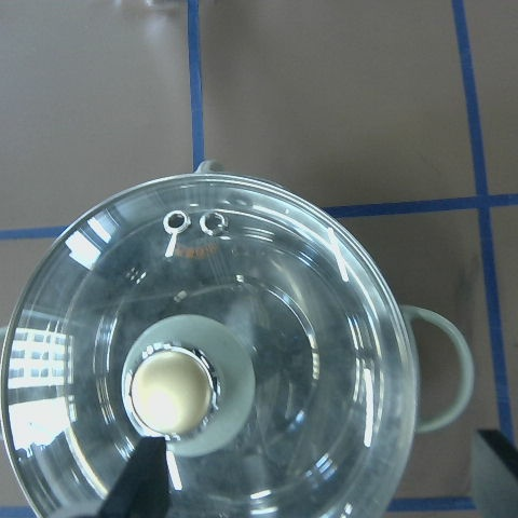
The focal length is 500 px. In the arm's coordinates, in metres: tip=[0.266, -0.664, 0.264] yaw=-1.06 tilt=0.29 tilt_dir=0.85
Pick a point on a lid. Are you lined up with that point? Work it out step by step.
Lid: pixel (296, 404)
Going straight down, the gripper lands at: (325, 391)
Gap right in the picture ~ -0.022 m
Gap up in the picture ~ -0.010 m
Picture right, in the arm's axes = (cos(yaw), sin(yaw)) = (cos(-1.06), sin(-1.06)) = (0.489, -0.872)
Picture up, in the arm's axes = (-sin(yaw), cos(yaw)) = (0.872, 0.489)
Move = gap right * picture right + gap up * picture up = -0.022 * (0.489, -0.872) + (-0.010) * (0.872, 0.489) = (-0.019, 0.014) m
Goal = tip + move = (0.266, -0.664) + (-0.019, 0.014) = (0.247, -0.650) m
Length of the move = sqrt((-0.019)**2 + 0.014**2) = 0.024 m
Lined up (within 0.02 m)? 0.024 >= 0.02, so no
